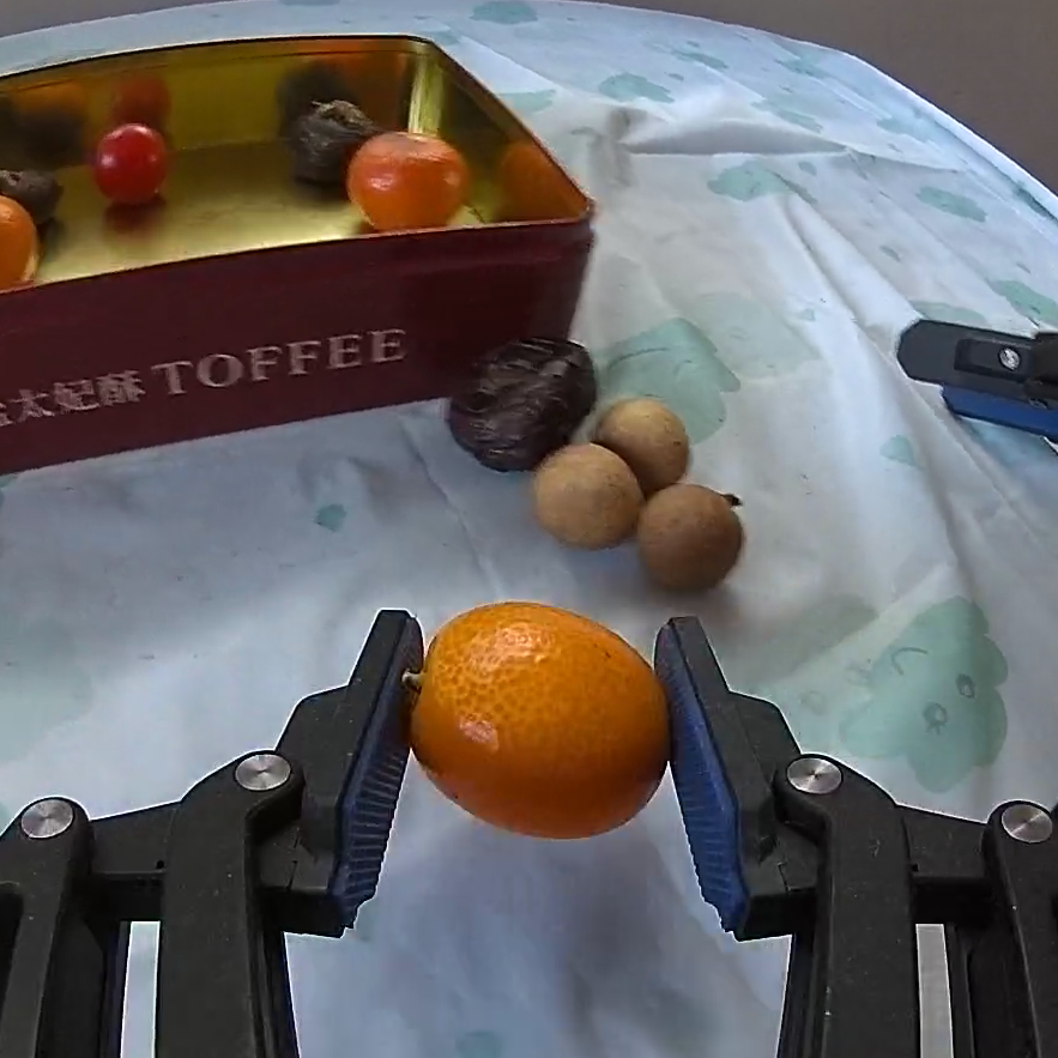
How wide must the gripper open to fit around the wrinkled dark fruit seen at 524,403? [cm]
Maybe 3.6 centimeters.
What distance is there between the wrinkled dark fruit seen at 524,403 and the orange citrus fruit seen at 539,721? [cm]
approx 8.7 centimeters
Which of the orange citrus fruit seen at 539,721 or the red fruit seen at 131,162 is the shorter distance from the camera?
The orange citrus fruit.
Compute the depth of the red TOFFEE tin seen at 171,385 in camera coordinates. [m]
0.157 meters from the camera.
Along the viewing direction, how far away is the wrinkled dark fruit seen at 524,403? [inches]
About 6.6 inches from the camera.
